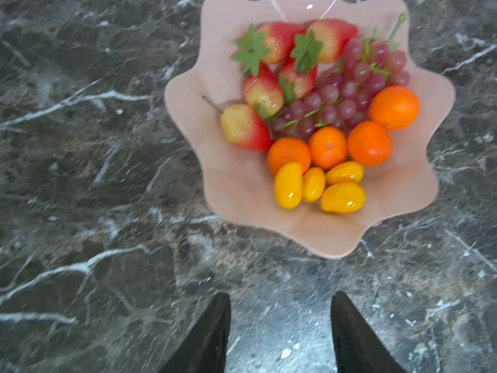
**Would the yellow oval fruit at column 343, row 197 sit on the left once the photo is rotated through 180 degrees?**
Yes

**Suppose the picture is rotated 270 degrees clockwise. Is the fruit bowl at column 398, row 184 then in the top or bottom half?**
Top

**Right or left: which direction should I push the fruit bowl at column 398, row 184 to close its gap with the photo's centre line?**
Left

